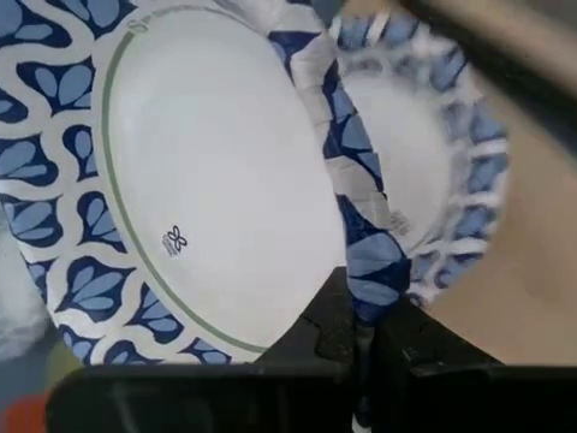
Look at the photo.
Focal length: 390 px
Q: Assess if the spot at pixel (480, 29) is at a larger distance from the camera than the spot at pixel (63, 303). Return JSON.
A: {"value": true}
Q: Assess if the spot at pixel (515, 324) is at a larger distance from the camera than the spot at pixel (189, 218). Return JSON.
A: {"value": true}
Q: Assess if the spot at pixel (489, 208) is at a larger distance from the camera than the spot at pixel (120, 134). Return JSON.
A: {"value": true}
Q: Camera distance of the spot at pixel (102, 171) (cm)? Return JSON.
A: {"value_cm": 17.1}
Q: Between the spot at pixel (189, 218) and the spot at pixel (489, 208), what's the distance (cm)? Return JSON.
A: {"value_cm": 14.7}
